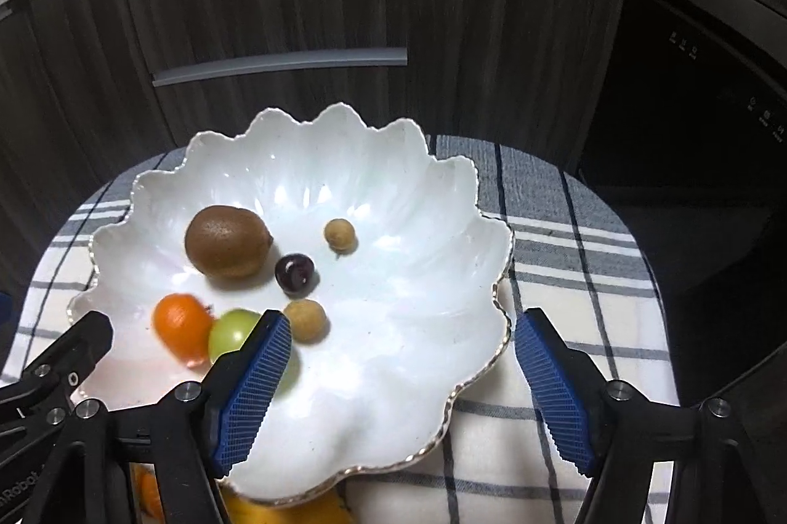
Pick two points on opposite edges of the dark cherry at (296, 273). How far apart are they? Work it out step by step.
Physical size ≈ 2.7 cm
Opposite edges: (274, 273), (314, 273)
Apparent size = 314 − 274 = 40 px
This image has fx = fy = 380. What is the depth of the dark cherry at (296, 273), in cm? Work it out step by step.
Distance = focal length × physical size / apparent size = 380 × 2.7 / 40 = 25.6 cm
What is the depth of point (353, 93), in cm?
74.9
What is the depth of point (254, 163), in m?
0.302
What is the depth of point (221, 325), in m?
0.187
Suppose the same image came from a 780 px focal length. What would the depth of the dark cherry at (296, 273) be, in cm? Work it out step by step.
Distance = focal length × physical size / apparent size = 780 × 2.7 / 40 = 52.6 cm
